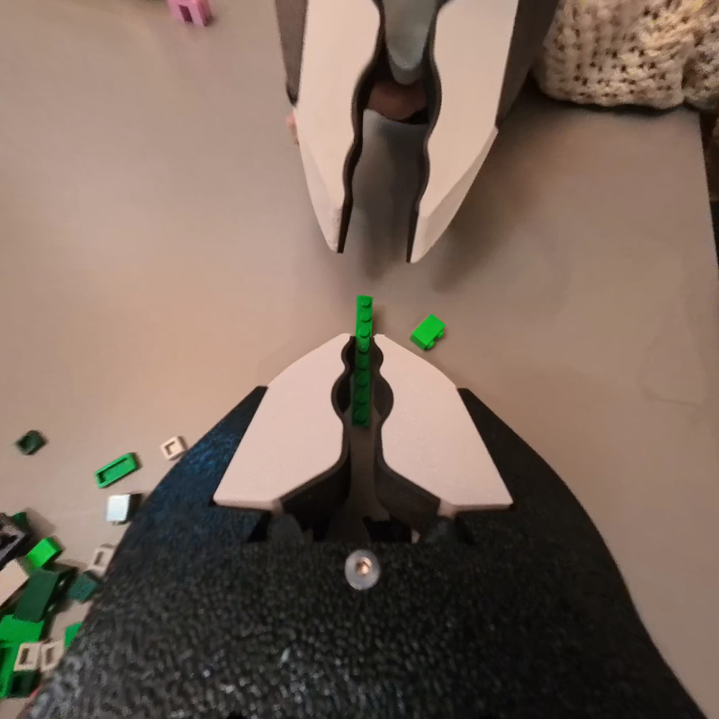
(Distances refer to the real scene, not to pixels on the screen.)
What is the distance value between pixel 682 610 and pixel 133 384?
0.26m

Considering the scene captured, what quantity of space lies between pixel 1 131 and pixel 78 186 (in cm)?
7.4

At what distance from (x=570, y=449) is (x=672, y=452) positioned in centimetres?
5.0

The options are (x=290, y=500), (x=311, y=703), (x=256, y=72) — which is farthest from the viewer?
(x=256, y=72)

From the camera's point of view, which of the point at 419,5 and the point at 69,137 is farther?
the point at 69,137

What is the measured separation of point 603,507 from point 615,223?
172 mm

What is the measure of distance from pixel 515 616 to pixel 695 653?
0.16 metres

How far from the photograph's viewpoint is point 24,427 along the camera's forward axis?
13.8 cm

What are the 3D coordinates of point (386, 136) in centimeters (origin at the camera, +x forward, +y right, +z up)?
(20.8, 1.9, 15.4)

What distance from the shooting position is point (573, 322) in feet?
0.55

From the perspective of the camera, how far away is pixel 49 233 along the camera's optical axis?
0.17 meters

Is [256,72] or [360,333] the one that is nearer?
[360,333]

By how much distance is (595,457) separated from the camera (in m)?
0.14

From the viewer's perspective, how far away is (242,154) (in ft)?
0.65

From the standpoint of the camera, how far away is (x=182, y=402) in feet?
0.48

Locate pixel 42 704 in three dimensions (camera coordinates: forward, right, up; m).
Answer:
(0.040, -0.042, -0.045)

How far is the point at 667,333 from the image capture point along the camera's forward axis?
0.551ft

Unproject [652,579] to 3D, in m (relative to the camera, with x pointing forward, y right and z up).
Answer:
(0.129, 0.125, -0.094)

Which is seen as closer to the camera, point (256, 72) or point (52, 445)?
point (52, 445)

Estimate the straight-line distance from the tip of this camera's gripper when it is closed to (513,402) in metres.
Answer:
0.08

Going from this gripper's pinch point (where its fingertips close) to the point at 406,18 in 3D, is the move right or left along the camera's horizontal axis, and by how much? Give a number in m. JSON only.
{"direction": "right", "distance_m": 0.018}

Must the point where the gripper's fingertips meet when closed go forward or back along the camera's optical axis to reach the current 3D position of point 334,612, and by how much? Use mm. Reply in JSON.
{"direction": "back", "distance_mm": 99}

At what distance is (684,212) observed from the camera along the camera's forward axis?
0.647 feet

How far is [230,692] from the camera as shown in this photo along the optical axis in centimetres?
3.8

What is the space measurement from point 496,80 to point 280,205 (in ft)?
0.41

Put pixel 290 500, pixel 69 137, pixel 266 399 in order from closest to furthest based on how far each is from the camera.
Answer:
pixel 290 500
pixel 266 399
pixel 69 137

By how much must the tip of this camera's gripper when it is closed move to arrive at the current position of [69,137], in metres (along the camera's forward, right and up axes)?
(0.051, -0.188, 0.135)
